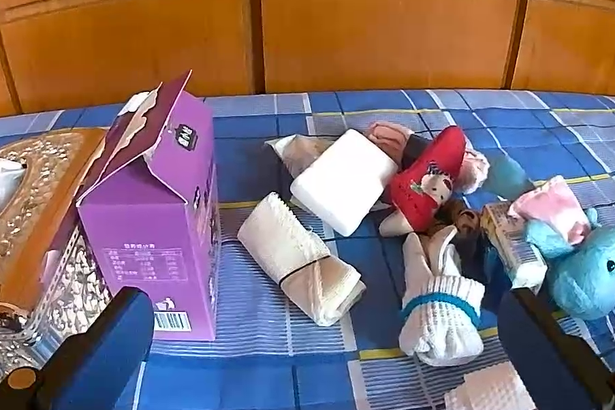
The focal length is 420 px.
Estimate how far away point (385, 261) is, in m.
0.321
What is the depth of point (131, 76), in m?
0.530
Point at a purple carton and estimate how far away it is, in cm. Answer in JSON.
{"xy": [160, 221], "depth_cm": 19.1}
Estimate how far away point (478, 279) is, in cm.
30.2
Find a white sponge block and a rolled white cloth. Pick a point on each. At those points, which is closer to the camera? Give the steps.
White sponge block: pixel (344, 180), depth ≈ 32.7 cm
Rolled white cloth: pixel (296, 258), depth ≈ 29.2 cm
Depths: 29.2 < 32.7
Closer to the camera: rolled white cloth
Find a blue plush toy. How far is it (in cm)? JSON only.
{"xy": [590, 265], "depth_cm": 23.6}
